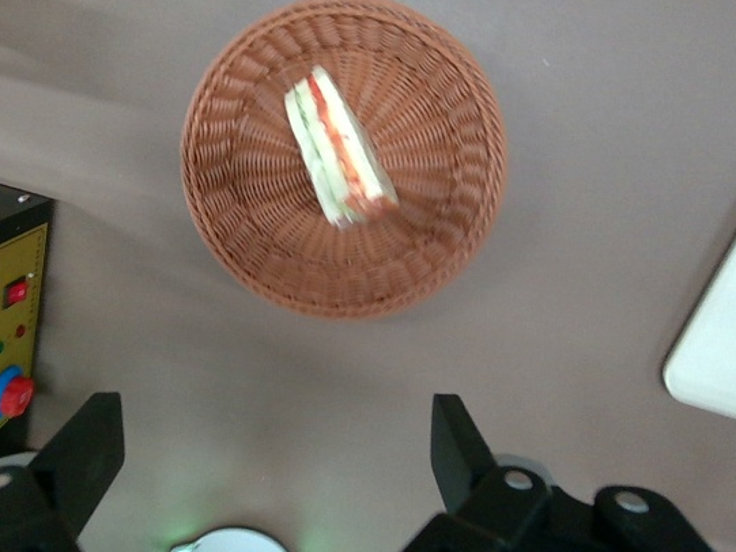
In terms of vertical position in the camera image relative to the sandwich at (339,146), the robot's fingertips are further down.
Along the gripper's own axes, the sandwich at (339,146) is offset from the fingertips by 29 mm to the right, 77 mm up and 285 mm forward.
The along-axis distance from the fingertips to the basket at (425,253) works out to 358 mm.
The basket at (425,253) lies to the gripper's right.
